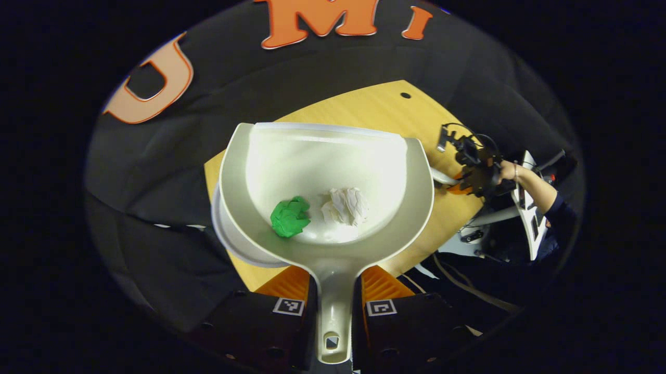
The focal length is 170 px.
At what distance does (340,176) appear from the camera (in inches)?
6.41

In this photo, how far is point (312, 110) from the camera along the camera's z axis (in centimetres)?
58.6

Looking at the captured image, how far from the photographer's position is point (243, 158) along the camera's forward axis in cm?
14.6

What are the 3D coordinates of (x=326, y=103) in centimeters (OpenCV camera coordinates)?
(-2.6, -39.5, 59.2)

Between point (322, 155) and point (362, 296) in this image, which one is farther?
point (322, 155)

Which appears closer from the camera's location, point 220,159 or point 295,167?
point 295,167

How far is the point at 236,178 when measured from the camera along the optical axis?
0.437ft

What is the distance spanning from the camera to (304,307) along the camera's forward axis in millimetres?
62

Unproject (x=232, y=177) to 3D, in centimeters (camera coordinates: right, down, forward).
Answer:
(-8.9, -1.1, 12.8)

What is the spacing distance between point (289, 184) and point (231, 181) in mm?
56

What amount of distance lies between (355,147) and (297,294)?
156 millimetres

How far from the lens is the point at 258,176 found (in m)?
0.153

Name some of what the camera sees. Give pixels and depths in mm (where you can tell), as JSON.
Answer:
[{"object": "wooden table", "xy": [364, 109]}, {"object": "green paper ball", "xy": [290, 216]}, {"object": "white dustpan", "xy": [396, 208], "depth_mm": 160}, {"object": "white paper ball", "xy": [347, 205]}]

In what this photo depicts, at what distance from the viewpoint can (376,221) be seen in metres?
0.155

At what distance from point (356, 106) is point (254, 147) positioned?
568mm

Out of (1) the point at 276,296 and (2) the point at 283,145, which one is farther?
(2) the point at 283,145

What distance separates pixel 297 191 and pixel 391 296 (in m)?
0.129

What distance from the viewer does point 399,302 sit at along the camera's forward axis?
6.2 cm
